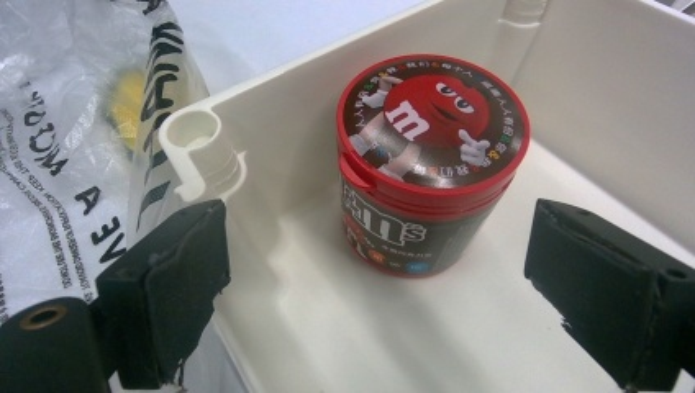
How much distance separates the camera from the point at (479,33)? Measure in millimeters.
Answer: 176 millimeters
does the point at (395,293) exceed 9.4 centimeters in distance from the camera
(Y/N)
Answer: Y
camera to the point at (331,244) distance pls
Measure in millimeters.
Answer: 173 millimeters
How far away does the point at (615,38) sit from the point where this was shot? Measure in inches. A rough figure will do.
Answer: 6 inches
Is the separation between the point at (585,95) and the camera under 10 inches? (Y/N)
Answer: Y
